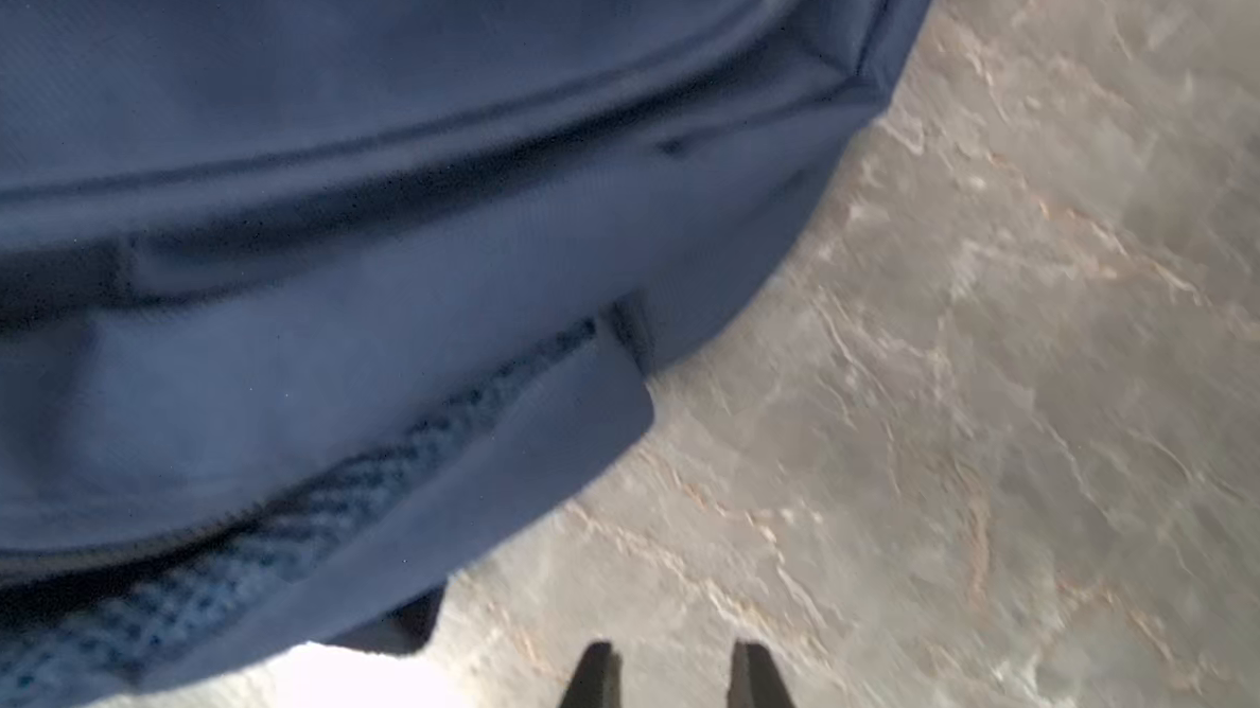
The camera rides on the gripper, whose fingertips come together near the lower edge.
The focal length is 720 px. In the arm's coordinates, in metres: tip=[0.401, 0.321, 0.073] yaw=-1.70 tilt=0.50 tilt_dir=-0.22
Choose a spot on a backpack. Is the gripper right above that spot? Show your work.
Backpack: at (270, 55)
Spot straight below the gripper: (644, 546)
Error right in the picture: about -0.048 m
Error up in the picture: about 0.076 m
Picture right, in the arm's axes = (cos(yaw), sin(yaw)) = (cos(-1.70), sin(-1.70)) = (-0.129, -0.992)
Picture up, in the arm's axes = (-sin(yaw), cos(yaw)) = (0.992, -0.129)
Move = error right * picture right + error up * picture up = -0.048 * (-0.129, -0.992) + 0.076 * (0.992, -0.129) = (0.082, 0.038) m
Target = tip + move = (0.401, 0.321) + (0.082, 0.038) = (0.483, 0.359) m
Length of the move = sqrt(0.082^2 + 0.038^2) = 0.090 m
Lined up (within 0.02 m)? 0.090 >= 0.02, so no
